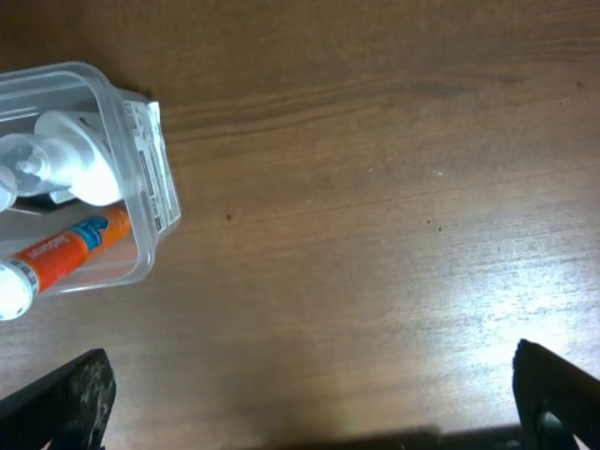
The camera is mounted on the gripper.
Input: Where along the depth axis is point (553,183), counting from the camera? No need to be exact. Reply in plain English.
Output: Roughly 32 centimeters.
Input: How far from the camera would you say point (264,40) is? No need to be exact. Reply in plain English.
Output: Its depth is about 31 centimeters.
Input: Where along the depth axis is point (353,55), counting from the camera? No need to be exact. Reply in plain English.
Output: Roughly 31 centimeters.
